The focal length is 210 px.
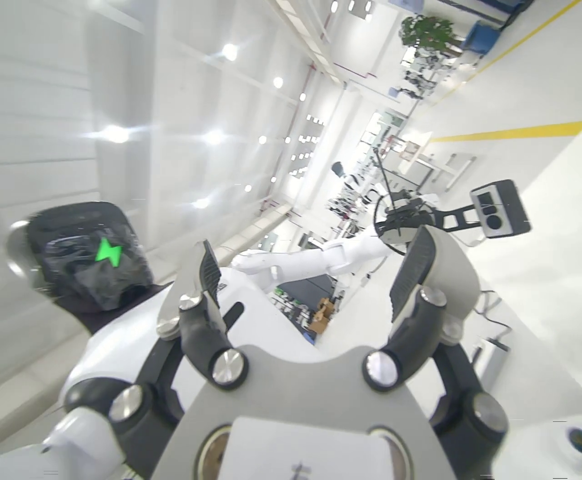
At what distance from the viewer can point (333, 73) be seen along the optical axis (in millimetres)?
7505

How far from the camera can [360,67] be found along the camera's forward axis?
7201 mm

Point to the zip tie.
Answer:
(380, 165)

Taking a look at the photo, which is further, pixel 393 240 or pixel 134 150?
pixel 134 150

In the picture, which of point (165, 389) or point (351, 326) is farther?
point (351, 326)

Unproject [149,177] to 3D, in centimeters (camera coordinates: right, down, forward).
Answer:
(-354.1, -103.9, 449.9)

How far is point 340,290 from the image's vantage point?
483.4cm

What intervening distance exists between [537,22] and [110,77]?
6350 mm

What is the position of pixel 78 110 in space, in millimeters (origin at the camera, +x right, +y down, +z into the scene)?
(-3744, -1854, 3285)

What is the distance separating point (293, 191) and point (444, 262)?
27.731 feet

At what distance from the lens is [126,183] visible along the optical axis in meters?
4.370

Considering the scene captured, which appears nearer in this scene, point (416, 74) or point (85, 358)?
point (85, 358)

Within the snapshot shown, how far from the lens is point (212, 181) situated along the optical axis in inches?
235.56

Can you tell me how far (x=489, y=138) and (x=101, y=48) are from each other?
5.688 meters

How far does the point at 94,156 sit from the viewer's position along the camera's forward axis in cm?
373.8

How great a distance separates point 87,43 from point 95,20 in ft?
1.159

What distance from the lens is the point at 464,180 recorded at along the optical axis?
92.58 inches

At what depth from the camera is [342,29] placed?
697.8 cm
